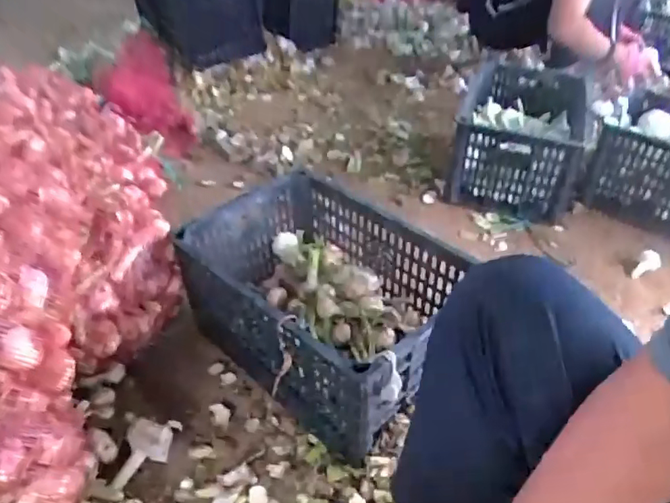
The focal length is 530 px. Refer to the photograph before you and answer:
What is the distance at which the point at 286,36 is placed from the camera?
2.152m

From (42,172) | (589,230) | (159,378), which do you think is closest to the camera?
(42,172)

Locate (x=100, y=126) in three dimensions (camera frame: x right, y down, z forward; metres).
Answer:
(-0.564, -0.301, 1.319)

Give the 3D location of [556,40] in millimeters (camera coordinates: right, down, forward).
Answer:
(740, -702, 1745)

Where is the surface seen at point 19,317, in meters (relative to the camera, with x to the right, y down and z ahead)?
(-0.349, 0.073, 0.610)

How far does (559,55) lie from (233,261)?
4.508 feet

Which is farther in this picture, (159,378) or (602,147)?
(602,147)

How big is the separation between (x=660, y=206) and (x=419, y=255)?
0.741 meters

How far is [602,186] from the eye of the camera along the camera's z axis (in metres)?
1.307

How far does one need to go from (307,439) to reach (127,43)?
5.463 feet

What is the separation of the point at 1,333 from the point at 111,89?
1733 millimetres

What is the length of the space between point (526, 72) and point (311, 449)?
1.633 meters

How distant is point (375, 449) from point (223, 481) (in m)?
0.230

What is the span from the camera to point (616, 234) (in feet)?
4.125

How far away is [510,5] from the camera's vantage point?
1.815 m

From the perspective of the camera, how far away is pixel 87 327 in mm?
818

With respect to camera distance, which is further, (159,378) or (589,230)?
(589,230)

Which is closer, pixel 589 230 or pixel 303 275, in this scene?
pixel 303 275

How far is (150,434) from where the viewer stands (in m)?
0.804

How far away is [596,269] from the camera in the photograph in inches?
46.74

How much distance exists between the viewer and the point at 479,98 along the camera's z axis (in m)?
1.524

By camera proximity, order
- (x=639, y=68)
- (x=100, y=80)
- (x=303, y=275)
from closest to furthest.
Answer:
(x=303, y=275)
(x=639, y=68)
(x=100, y=80)

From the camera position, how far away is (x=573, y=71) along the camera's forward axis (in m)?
1.701
